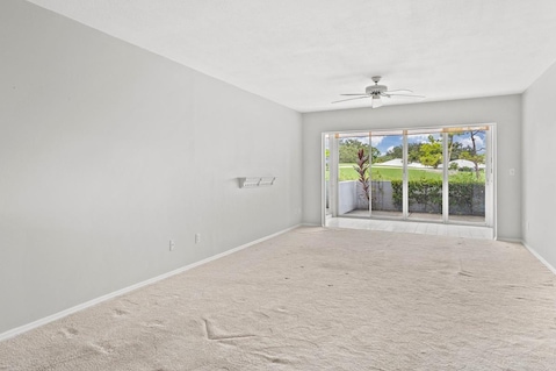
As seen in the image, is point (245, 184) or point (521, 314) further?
point (245, 184)

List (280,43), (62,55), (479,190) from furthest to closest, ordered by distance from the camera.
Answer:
(479,190) → (280,43) → (62,55)

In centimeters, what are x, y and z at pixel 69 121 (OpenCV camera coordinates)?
(-177, -54, 299)

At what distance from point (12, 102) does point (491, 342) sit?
3.82 m

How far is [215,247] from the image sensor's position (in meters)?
4.97

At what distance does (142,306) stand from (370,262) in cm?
290

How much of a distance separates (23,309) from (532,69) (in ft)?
19.6

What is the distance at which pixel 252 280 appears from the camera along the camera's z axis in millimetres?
4018

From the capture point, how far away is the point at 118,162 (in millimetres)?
3477

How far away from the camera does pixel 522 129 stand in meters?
6.14

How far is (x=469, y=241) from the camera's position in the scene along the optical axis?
621cm

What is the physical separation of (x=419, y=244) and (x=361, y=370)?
4031 millimetres

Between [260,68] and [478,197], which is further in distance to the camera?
[478,197]

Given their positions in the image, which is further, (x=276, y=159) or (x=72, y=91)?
(x=276, y=159)

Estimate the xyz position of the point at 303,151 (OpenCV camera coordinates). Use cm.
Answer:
(54, -73, 791)

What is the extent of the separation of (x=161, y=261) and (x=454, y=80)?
4.57 m

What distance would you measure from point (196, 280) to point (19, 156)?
2.10 meters

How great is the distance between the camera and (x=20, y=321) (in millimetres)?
2680

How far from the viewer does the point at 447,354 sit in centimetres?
248

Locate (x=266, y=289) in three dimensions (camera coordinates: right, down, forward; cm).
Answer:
(-13, 105, 375)

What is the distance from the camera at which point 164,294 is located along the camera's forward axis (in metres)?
3.53

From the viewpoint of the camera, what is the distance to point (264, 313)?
3.12 m

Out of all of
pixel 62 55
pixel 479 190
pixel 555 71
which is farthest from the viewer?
pixel 479 190
